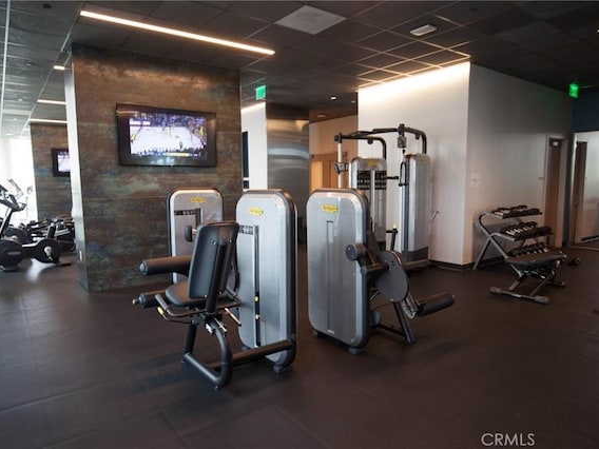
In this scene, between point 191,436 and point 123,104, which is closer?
point 191,436

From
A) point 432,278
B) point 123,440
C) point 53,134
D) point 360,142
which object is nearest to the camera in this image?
point 123,440

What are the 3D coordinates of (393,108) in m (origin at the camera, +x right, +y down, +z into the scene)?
(1.65, -2.03, 6.98)

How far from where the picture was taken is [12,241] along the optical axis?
6391 mm

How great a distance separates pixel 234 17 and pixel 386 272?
9.95ft

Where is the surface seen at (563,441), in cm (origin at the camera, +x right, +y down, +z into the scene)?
(136, 111, 205)

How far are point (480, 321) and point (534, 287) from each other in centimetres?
176

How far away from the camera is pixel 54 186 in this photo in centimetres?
1103

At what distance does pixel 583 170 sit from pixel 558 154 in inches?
38.3

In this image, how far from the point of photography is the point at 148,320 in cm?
400

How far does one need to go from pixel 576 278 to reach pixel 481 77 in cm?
321

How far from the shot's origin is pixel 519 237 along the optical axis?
18.7ft

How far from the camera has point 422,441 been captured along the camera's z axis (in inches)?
81.1

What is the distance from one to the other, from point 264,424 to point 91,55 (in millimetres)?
4798

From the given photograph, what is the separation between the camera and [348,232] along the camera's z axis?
3054 millimetres

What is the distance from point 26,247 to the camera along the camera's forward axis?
666 centimetres

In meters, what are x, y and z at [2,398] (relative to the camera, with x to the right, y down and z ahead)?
(-1.86, 1.09, 2.52)

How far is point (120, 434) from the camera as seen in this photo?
7.03 ft

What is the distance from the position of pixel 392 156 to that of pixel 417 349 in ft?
14.9

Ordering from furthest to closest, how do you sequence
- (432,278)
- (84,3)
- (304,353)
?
(432,278) > (84,3) > (304,353)

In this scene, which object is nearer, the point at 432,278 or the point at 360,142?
the point at 432,278

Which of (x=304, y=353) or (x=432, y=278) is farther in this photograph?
(x=432, y=278)

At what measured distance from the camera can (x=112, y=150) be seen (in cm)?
516
